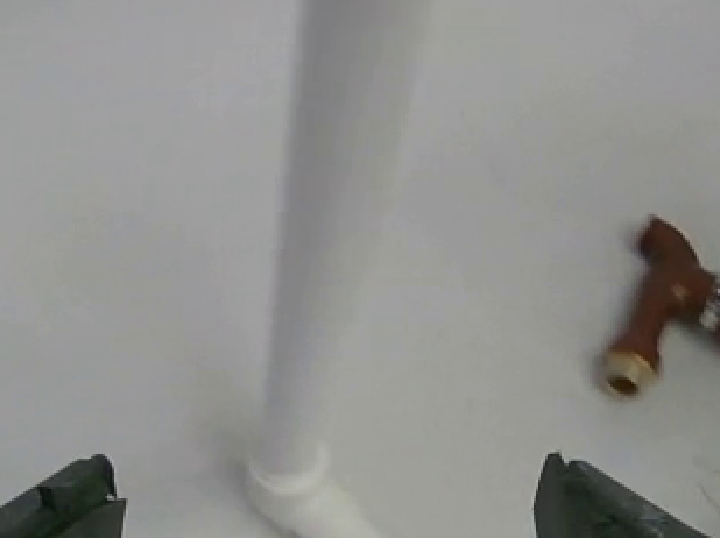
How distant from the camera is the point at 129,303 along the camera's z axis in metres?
0.46

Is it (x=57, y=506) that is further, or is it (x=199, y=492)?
(x=199, y=492)

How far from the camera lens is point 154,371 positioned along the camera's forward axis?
0.44 m

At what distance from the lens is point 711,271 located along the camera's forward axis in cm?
50.6

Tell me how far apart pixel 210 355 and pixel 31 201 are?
0.440 ft

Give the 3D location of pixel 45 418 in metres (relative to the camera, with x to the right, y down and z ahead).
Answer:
(-0.148, 0.070, 0.421)

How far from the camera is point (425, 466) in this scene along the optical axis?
16.82 inches

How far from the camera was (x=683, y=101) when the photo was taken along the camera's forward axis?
0.58 m

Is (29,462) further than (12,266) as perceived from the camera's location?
No

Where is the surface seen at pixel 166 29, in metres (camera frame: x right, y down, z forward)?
(-0.117, -0.143, 0.567)

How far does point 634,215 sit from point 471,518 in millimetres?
208

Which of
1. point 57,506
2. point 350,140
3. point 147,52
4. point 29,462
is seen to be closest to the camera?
point 57,506

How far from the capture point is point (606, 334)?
47.8 cm

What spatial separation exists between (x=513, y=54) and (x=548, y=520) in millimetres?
477

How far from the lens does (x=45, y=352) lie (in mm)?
440

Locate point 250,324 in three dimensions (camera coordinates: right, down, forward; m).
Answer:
(-0.055, 0.029, 0.460)

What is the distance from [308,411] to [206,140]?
0.24 meters

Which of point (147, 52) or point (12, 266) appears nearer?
point (12, 266)

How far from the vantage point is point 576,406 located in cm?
45.3

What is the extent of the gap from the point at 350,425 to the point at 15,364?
165 mm

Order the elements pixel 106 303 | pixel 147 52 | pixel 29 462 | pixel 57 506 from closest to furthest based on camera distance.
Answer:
pixel 57 506, pixel 29 462, pixel 106 303, pixel 147 52

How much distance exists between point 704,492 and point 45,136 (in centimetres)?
39.4

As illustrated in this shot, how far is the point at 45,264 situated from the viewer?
1.536ft
